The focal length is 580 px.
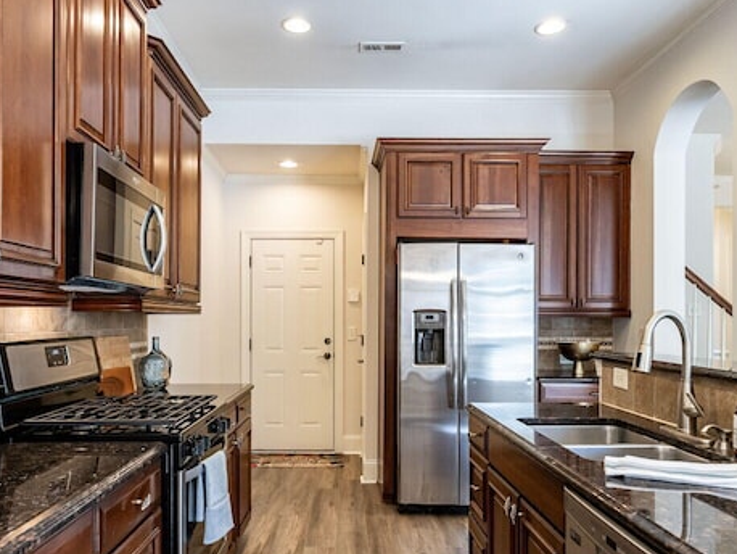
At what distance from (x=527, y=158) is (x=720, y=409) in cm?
253

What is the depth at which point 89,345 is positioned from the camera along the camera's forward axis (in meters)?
2.49

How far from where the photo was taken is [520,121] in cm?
465

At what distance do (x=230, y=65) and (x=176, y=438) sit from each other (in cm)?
305

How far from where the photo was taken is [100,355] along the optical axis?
2.66 m

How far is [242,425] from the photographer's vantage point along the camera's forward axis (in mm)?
2997

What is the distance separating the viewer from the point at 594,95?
4713 mm

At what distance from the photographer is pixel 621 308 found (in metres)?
4.35

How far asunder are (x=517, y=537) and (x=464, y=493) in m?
1.96

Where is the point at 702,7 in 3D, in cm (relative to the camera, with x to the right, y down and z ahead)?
(189, -152, 348)

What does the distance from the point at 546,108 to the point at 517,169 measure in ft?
3.09

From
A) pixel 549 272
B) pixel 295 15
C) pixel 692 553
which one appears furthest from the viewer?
pixel 549 272

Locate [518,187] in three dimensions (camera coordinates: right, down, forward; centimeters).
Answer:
(102, -60, 404)

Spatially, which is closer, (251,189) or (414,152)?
(414,152)

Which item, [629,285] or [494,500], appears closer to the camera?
[494,500]

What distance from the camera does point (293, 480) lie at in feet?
14.6

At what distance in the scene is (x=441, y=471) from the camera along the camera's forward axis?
375cm

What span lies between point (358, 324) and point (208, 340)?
137 cm

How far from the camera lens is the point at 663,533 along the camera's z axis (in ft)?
3.38

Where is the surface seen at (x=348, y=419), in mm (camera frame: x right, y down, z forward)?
(-192, 1340, 5363)

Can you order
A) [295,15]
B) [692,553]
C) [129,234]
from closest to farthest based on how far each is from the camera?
[692,553], [129,234], [295,15]

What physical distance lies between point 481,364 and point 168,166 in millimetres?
2253

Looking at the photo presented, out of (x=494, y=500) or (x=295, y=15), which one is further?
(x=295, y=15)
